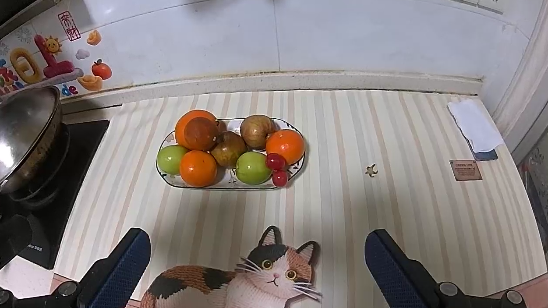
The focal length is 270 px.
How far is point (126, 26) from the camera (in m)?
0.494
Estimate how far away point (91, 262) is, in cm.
40.7
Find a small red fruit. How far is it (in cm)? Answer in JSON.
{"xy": [279, 176], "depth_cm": 42.0}
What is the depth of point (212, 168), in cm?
43.9
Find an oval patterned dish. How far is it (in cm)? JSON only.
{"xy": [228, 180], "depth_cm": 47.3}
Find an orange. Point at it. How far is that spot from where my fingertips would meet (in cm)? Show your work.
Where the fingertips would meet: pixel (258, 229), depth ≈ 12.9 cm
Orange: pixel (198, 166), depth ≈ 42.8 cm
Forward = object depth − fingertip depth = 42.8 − 12.9 = 29.9 cm
Right of the fingertips ≈ -9.4 cm
Down from the fingertips ≈ -1.7 cm
Distance = √(forward² + right² + down²) = √(29.9² + (-9.4)² + (-1.7)²) = 31.4 cm
